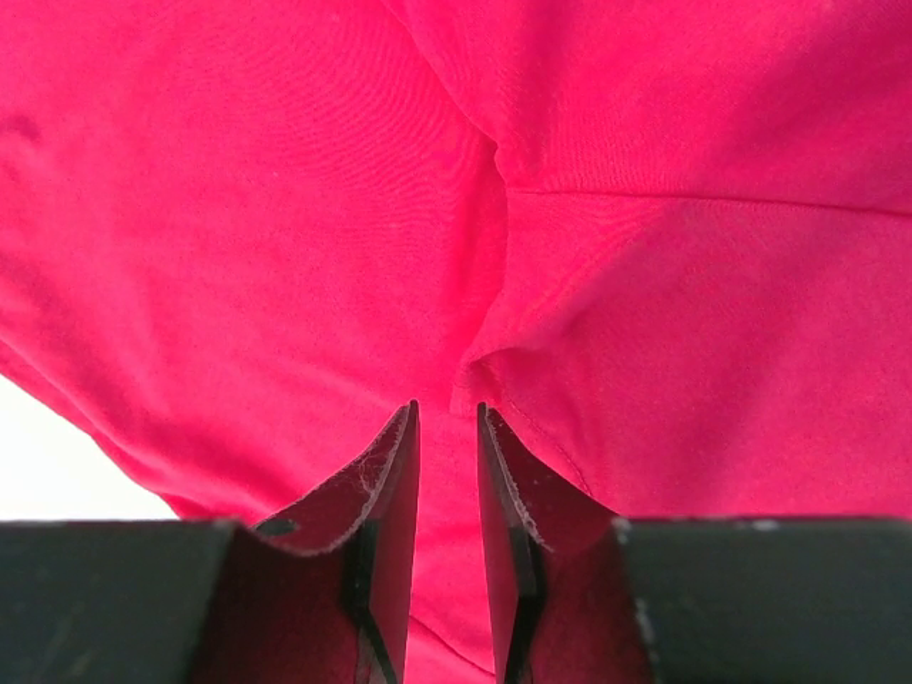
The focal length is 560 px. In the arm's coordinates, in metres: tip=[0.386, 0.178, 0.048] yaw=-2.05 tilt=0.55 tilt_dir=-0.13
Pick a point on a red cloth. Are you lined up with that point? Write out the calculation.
Red cloth: pixel (616, 221)
Going straight down, the gripper lands at: (467, 375)
Gap right in the image: about 0.041 m
Gap up in the image: about 0.049 m
Image right, in the arm's axes = (cos(yaw), sin(yaw)) = (cos(-2.05), sin(-2.05)) = (-0.461, -0.887)
Image up, in the arm's axes = (-sin(yaw), cos(yaw)) = (0.887, -0.461)
Move = gap right * image right + gap up * image up = 0.041 * (-0.461, -0.887) + 0.049 * (0.887, -0.461) = (0.025, -0.059) m
New position = tip + move = (0.386, 0.178) + (0.025, -0.059) = (0.411, 0.119) m
Length of the move = sqrt(0.025^2 + (-0.059)^2) = 0.064 m
Lined up (within 0.02 m)? 0.064 >= 0.02, so no
